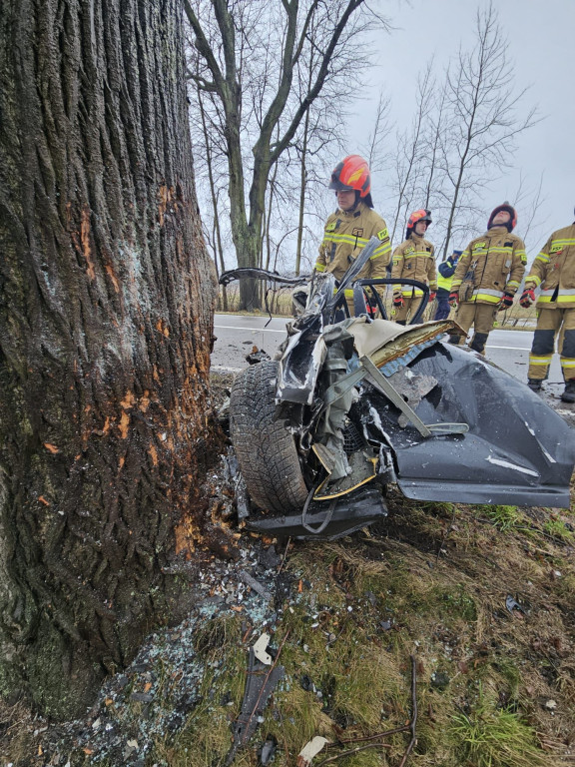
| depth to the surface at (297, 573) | 1.5 m. |
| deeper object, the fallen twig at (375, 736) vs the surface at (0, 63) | The fallen twig at (375, 736). |
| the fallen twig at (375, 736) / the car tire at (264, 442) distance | 0.9 m. |
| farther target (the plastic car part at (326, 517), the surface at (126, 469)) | The plastic car part at (326, 517). |
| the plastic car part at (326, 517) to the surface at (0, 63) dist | 1.6 m. |
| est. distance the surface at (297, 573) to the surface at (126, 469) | 0.7 m. |
